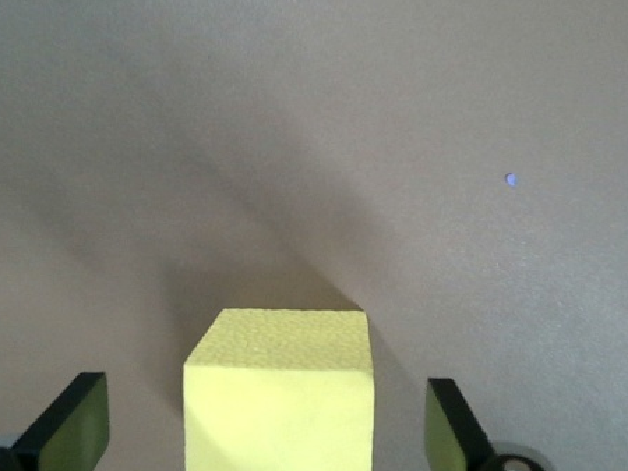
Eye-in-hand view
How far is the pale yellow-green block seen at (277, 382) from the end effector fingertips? 7 mm away.
